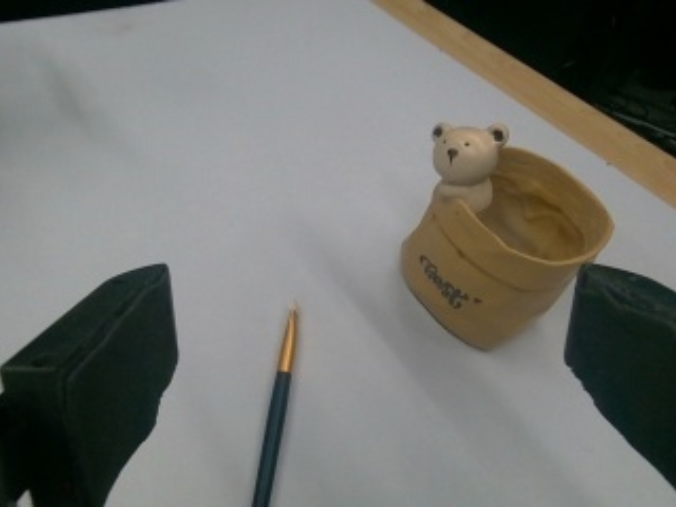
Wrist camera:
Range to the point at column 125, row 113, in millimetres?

That's 347 millimetres.

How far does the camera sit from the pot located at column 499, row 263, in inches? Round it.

About 8 inches.

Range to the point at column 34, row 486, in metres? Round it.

0.06 metres, roughly.

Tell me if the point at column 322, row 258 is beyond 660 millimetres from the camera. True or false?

False.

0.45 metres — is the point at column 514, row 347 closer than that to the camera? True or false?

True.

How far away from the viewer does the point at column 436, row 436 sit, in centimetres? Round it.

21 centimetres.

